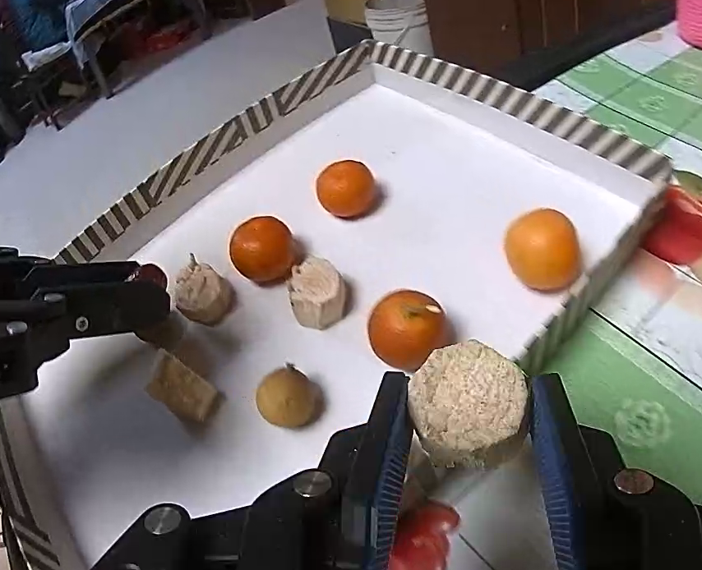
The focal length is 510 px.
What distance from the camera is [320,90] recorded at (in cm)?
31.8

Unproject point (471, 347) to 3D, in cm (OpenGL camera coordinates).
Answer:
(2.9, -1.5, -12.0)

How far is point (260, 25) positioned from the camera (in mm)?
3145

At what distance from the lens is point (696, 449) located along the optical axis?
0.146 metres

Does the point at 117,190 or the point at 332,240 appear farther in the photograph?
the point at 117,190

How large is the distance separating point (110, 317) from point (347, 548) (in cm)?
12.9

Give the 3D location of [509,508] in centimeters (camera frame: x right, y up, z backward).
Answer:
(5.2, -7.9, -15.9)

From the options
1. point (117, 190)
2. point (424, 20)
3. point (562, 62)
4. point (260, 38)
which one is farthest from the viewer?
point (260, 38)

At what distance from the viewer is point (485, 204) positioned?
0.818ft

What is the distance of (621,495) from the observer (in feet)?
0.223

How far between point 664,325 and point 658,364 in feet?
0.065

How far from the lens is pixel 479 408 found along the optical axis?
10.8cm

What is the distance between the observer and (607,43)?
1.108 ft

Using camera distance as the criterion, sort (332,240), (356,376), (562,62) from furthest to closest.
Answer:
(562,62)
(332,240)
(356,376)

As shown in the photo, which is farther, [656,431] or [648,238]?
[648,238]

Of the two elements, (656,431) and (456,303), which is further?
(456,303)

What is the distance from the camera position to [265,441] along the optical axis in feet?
0.655

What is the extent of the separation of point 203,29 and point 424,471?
3907 millimetres

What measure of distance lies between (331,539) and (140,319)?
0.435 feet

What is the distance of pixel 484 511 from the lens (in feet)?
0.529

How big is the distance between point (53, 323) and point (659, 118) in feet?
1.121

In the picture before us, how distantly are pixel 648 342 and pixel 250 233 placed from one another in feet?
0.609

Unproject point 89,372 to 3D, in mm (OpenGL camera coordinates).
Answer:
(-146, -48, -249)
